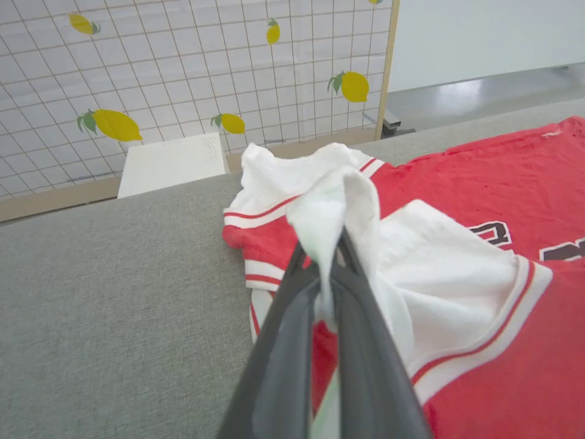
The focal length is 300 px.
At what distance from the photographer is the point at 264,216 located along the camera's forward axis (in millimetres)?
238

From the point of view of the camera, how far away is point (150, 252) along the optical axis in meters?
0.239

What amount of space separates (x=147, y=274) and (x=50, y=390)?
83mm

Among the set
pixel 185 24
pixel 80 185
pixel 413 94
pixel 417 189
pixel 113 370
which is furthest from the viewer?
pixel 413 94

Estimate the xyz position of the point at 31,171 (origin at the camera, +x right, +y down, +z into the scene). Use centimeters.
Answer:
(-63.0, -11.6, 73.1)

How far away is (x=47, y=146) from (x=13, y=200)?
203 millimetres

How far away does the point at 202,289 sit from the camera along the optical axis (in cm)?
21.0

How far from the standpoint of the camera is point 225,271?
0.219 metres

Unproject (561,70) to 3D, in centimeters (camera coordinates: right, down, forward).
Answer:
(125.9, -69.8, 123.8)

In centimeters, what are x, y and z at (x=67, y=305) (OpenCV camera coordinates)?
(-15.6, 6.0, 21.3)

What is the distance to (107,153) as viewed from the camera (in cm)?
74.6

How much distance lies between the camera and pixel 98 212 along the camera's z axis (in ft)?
0.962

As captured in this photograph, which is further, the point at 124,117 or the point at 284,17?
the point at 124,117

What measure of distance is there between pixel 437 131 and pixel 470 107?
979 mm

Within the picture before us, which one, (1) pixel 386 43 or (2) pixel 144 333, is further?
(1) pixel 386 43

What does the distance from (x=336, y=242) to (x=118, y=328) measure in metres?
0.175

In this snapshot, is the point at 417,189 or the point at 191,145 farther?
the point at 191,145

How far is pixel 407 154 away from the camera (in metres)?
0.310

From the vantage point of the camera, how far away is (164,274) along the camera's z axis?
0.223m

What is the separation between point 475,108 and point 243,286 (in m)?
1.263

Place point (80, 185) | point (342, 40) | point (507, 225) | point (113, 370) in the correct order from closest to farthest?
point (113, 370) < point (507, 225) < point (342, 40) < point (80, 185)

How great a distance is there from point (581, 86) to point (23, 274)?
1.821 m

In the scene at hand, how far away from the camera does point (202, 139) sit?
75.7 cm
